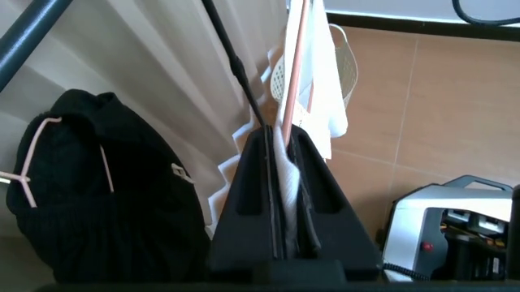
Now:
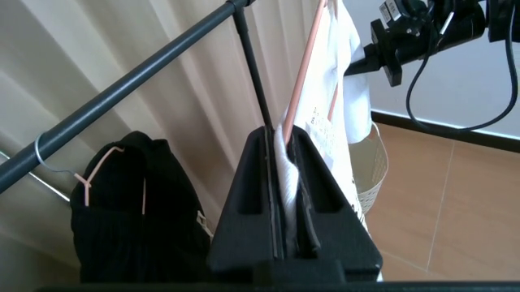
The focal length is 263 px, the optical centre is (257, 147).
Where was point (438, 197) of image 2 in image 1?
[403, 96]
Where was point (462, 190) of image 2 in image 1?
[425, 85]
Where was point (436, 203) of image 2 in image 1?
[402, 102]
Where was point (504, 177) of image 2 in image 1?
[463, 65]
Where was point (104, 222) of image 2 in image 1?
[63, 218]
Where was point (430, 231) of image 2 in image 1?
[397, 129]
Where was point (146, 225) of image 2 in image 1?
[118, 204]
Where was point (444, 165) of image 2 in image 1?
[409, 62]
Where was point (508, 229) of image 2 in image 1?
[462, 115]
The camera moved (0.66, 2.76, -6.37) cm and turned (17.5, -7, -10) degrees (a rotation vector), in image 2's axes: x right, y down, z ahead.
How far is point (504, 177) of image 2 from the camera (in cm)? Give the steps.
Same point in image 1: (463, 65)
Lens distortion: too large to triangulate
Estimated depth ≈ 129.4 cm
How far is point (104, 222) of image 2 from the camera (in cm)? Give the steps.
Same point in image 1: (63, 218)
Lens distortion: small
With the camera's turn undone = (63, 218) rotated by (-17.5, 7, 10) degrees = (74, 268)
Shift in y = 268 - 222 = 46 px
Pixels from centre = 268 - 147 = 121 px
Depth = (focal length × move down - pixels from centre × move ahead) / shift = (263 × 2.76 - 121 × (-6.37)) / 46 = (725.88 - (-770.77)) / 46 = 1496.65 / 46 = 32.5 cm
